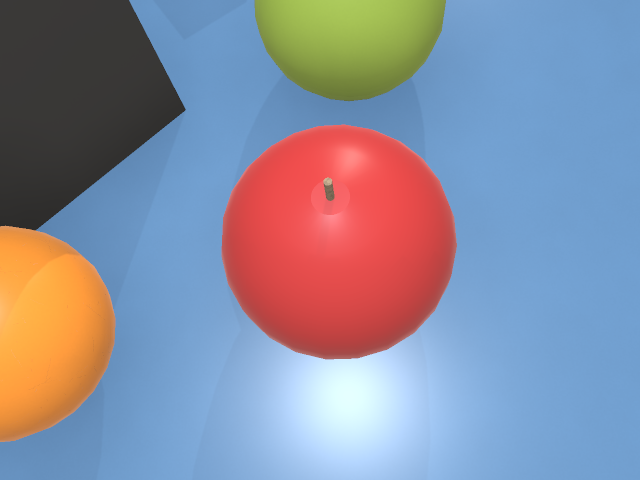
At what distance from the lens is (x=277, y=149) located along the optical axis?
0.663ft

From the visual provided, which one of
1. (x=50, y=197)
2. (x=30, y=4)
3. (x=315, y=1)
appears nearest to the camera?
(x=30, y=4)

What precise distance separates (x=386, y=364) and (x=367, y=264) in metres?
0.072

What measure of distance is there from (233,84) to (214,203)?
61 millimetres

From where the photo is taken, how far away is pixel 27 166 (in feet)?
0.800

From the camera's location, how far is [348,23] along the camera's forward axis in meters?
0.224

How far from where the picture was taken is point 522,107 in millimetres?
274

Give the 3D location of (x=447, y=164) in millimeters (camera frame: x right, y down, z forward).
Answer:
(54, -32, 267)

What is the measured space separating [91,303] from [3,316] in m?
0.029

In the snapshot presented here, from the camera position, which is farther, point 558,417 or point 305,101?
point 305,101

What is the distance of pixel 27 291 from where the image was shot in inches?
7.69

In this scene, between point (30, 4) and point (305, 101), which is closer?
point (30, 4)

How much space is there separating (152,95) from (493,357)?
0.175 metres

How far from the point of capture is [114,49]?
234mm

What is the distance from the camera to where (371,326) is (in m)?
0.190

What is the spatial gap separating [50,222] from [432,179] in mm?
170

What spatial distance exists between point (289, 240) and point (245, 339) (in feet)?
0.256

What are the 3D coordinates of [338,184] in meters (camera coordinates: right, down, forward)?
(0.005, -0.016, 0.186)

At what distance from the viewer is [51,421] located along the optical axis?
0.691 feet

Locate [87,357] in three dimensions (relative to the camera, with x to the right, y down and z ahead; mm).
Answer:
(-77, 39, 208)

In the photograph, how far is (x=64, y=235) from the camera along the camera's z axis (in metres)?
0.271

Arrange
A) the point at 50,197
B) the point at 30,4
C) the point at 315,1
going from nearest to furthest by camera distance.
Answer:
the point at 30,4 < the point at 315,1 < the point at 50,197
